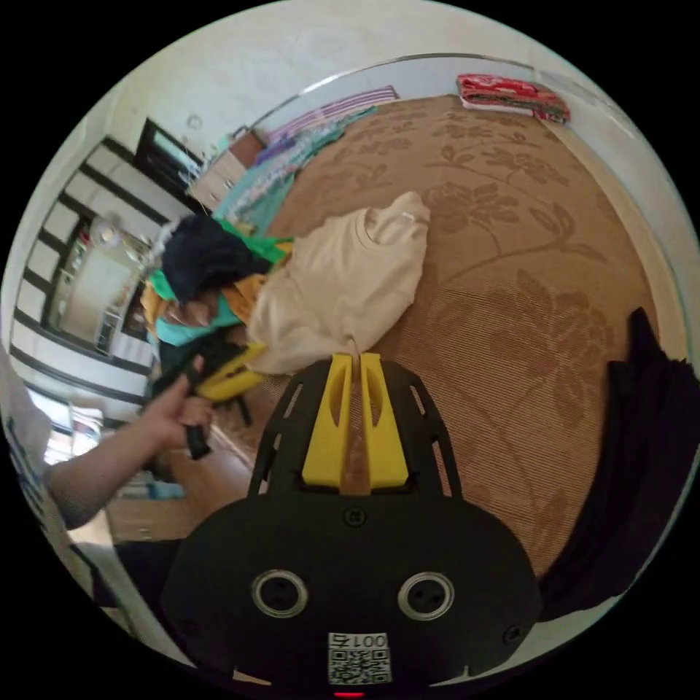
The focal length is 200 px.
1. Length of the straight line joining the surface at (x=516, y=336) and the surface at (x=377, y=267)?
24cm
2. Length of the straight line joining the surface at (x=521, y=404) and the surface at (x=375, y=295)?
26cm
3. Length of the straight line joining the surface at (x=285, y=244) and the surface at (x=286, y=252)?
4cm
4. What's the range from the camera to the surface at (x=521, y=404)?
20cm
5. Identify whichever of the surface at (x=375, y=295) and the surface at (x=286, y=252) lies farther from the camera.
The surface at (x=286, y=252)
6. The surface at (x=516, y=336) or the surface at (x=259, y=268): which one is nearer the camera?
The surface at (x=516, y=336)
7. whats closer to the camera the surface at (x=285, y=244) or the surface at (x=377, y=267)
The surface at (x=377, y=267)
